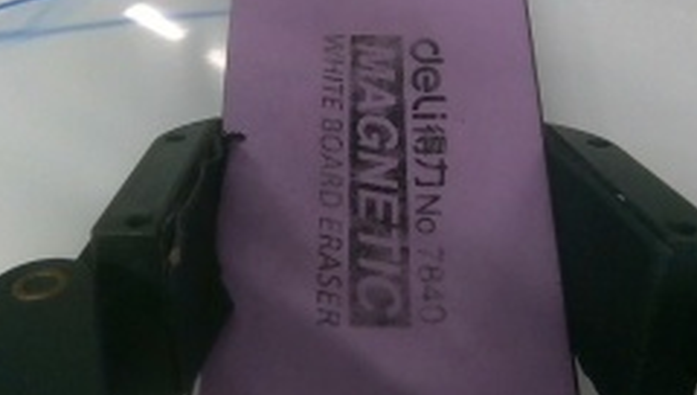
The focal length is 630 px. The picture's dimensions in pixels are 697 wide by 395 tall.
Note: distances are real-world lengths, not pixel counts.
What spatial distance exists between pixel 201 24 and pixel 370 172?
0.231ft

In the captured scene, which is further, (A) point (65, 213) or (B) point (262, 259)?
(A) point (65, 213)

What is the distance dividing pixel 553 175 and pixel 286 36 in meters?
0.042

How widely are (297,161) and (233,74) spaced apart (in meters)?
0.017

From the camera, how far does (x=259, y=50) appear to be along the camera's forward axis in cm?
9.1

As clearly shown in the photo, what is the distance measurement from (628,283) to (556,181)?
0.018 meters

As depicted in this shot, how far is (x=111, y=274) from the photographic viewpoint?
6.8 cm

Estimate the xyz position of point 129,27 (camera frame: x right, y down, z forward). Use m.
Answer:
(-0.049, -0.038, 0.135)

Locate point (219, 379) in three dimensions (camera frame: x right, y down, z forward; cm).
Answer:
(-1.6, 2.2, 8.0)

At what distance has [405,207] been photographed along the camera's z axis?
8.4cm

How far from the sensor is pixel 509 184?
8.5 cm

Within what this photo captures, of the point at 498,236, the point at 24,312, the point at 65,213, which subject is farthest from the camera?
the point at 65,213

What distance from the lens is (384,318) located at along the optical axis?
0.264ft

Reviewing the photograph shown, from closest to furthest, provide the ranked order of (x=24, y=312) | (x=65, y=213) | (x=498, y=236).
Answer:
(x=24, y=312) < (x=498, y=236) < (x=65, y=213)

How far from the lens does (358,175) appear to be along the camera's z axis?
85 mm

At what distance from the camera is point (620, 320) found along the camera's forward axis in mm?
75

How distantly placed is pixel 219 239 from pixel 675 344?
0.055m

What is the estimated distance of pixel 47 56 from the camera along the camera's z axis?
0.132 meters

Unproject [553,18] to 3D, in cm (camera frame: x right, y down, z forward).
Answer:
(4.5, -3.9, 13.8)

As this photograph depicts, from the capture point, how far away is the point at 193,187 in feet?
0.257

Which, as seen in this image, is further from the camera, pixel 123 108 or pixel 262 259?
pixel 123 108

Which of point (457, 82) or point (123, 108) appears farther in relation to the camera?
point (123, 108)

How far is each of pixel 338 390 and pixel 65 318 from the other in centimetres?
3.4
